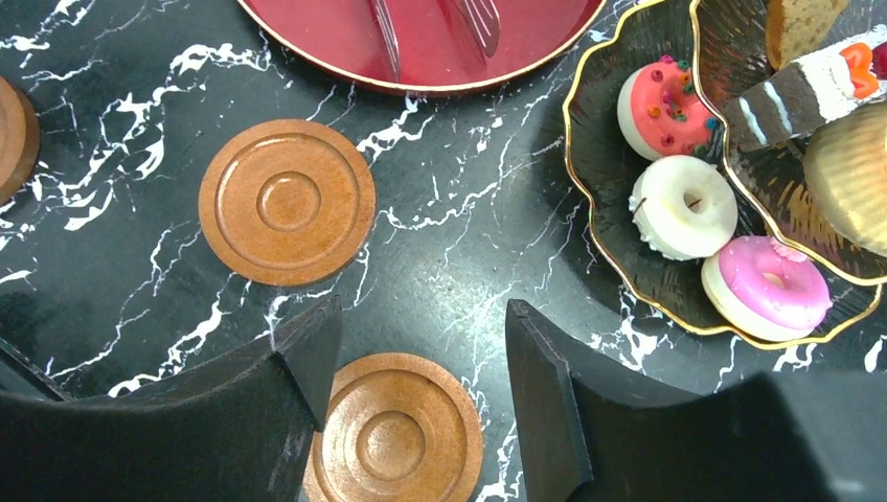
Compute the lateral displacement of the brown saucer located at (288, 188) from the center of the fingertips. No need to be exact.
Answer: left 9 centimetres
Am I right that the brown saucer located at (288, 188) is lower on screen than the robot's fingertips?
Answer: no
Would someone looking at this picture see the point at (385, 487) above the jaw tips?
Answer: no
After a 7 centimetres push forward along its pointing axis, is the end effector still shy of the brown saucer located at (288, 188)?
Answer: yes
